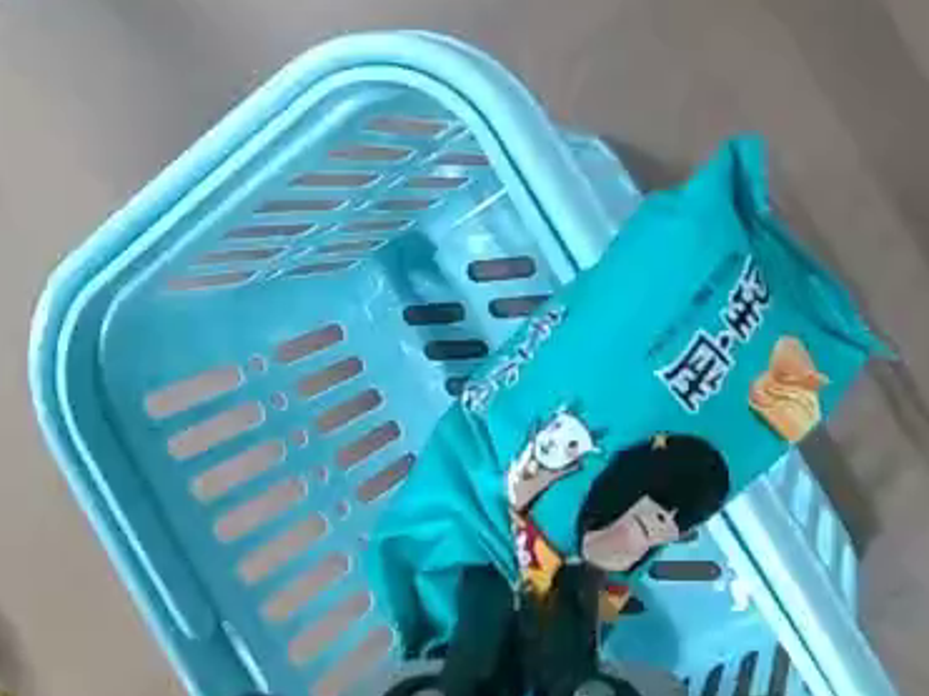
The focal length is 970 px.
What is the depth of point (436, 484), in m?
0.153
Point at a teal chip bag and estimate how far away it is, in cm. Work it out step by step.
Position in the image: (702, 346)
Endpoints: (398, 627), (800, 247)
Span in pixels = sqrt((800 - 398)^2 + (627 - 247)^2) = 553 px
True span ≈ 8.7 cm
Depth = focal length * true span / span in pixels = 970 * 8.7 / 553 = 15.3 cm
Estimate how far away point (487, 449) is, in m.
0.153
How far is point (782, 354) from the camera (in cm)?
15.2
